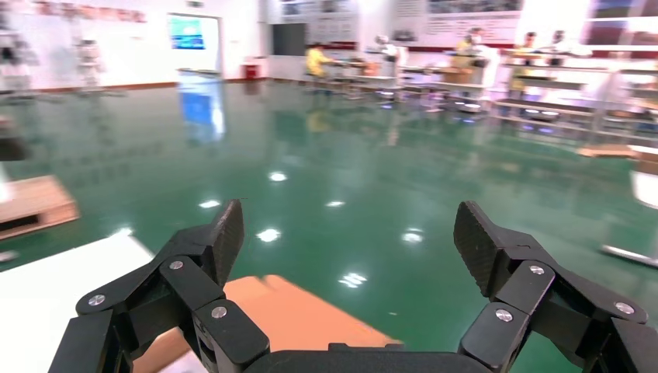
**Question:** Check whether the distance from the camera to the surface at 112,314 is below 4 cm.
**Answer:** no

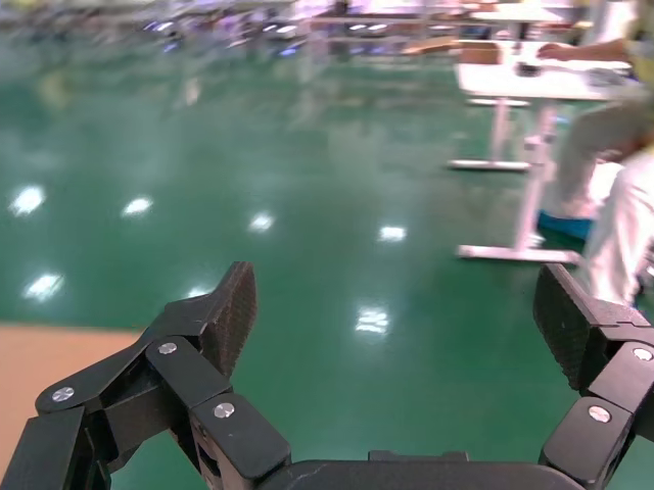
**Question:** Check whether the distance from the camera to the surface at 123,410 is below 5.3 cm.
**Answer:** no

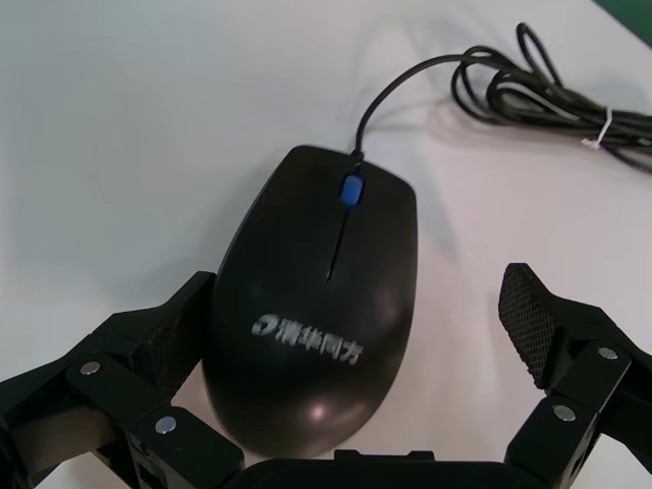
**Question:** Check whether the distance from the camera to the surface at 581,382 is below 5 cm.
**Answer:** no

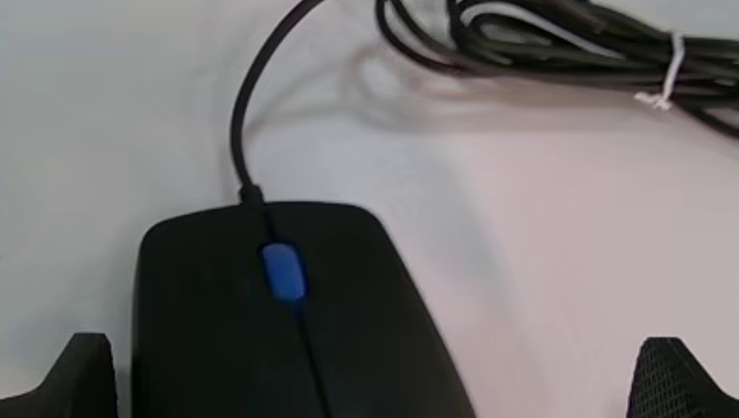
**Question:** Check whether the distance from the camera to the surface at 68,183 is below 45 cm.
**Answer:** yes

